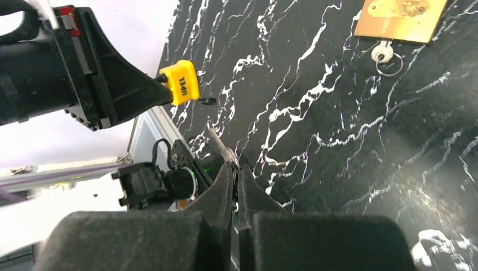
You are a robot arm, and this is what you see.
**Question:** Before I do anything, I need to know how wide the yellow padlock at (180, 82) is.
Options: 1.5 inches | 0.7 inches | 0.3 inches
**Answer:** 1.5 inches

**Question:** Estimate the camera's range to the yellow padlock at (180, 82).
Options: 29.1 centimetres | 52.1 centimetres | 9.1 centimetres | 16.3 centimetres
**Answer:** 29.1 centimetres

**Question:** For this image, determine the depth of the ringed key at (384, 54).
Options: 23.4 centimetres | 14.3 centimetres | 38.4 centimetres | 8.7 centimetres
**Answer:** 23.4 centimetres

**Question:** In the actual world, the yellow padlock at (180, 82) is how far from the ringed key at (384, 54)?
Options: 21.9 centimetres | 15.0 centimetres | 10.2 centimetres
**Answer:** 21.9 centimetres

